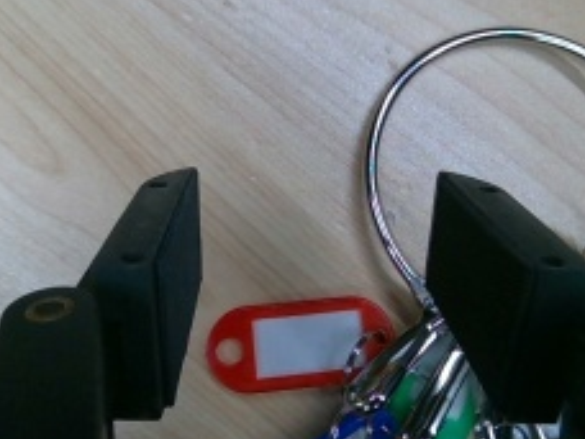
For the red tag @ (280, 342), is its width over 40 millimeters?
no
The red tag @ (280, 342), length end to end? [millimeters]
roughly 48 millimeters
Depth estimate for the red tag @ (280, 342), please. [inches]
roughly 5.6 inches
